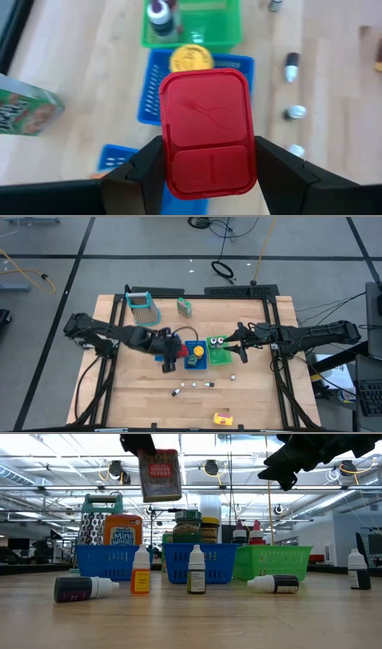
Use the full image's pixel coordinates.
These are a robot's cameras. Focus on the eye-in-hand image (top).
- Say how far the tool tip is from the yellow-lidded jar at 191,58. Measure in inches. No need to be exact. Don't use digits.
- Five inches.
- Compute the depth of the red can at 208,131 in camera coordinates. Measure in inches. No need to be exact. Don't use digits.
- Four inches.
